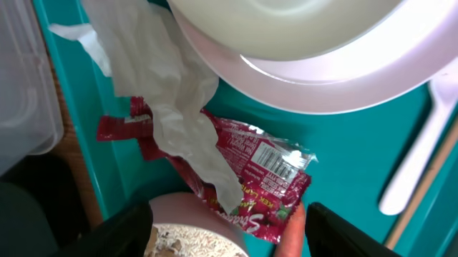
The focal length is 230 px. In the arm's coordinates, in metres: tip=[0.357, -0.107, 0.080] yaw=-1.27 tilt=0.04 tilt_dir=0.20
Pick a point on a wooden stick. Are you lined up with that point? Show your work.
Wooden stick: pixel (412, 204)
Spot straight below the gripper: (228, 132)
Gap right in the picture ~ 0.159 m
Gap up in the picture ~ -0.068 m
Picture right, in the arm's axes = (cos(yaw), sin(yaw)) = (cos(-1.27), sin(-1.27)) = (0.296, -0.955)
Picture up, in the arm's axes = (-sin(yaw), cos(yaw)) = (0.955, 0.296)
Move = gap right * picture right + gap up * picture up = 0.159 * (0.296, -0.955) + (-0.068) * (0.955, 0.296) = (-0.018, -0.172) m
Target = tip + move = (0.357, -0.107) + (-0.018, -0.172) = (0.339, -0.279) m
Distance to move = sqrt((-0.018)**2 + (-0.172)**2) = 0.173 m
Lined up (within 0.02 m)? 0.173 >= 0.02, so no
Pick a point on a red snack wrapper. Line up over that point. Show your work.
Red snack wrapper: pixel (268, 163)
Spot straight below the gripper: (228, 132)
Gap right in the picture ~ 0.029 m
Gap up in the picture ~ -0.019 m
Picture right, in the arm's axes = (cos(yaw), sin(yaw)) = (cos(-1.27), sin(-1.27)) = (0.296, -0.955)
Picture up, in the arm's axes = (-sin(yaw), cos(yaw)) = (0.955, 0.296)
Move = gap right * picture right + gap up * picture up = 0.029 * (0.296, -0.955) + (-0.019) * (0.955, 0.296) = (-0.010, -0.033) m
Target = tip + move = (0.357, -0.107) + (-0.010, -0.033) = (0.347, -0.140) m
Distance to move = sqrt((-0.010)**2 + (-0.033)**2) = 0.034 m
Lined up already (within 0.02 m)? 0.034 >= 0.02, so no
